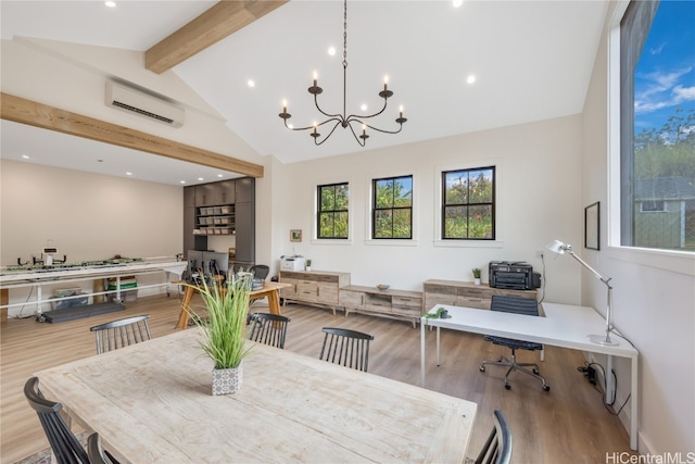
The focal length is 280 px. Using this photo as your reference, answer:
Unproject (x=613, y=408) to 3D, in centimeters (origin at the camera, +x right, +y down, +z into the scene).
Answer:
(223, 148, 233)

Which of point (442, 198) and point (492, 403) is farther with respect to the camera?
point (442, 198)

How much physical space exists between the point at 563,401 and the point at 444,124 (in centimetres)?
378

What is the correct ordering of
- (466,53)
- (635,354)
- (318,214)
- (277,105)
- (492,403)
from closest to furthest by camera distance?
(635,354)
(492,403)
(466,53)
(277,105)
(318,214)

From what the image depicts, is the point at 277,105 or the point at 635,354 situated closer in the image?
the point at 635,354

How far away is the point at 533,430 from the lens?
210cm

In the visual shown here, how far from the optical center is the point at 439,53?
3.33 m

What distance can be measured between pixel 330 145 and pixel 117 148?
3473mm

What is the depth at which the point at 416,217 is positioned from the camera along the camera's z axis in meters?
4.88

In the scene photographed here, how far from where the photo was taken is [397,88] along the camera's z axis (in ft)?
12.8

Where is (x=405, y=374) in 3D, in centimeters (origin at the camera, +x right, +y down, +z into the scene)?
(62, 151, 295)

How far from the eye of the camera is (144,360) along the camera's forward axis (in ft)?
5.54

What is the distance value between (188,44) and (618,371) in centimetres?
560

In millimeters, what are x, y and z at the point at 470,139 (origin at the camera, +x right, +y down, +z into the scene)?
(1980, -1483, 4457)

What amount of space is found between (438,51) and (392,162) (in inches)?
80.9

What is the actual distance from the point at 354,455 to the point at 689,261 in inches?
67.9

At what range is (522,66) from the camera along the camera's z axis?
3.30 metres

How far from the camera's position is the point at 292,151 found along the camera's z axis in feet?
19.4

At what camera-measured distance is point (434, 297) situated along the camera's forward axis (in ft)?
14.1

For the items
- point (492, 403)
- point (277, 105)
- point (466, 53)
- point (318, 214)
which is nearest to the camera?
point (492, 403)

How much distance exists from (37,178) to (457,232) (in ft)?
25.6

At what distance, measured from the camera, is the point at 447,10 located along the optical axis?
288 centimetres
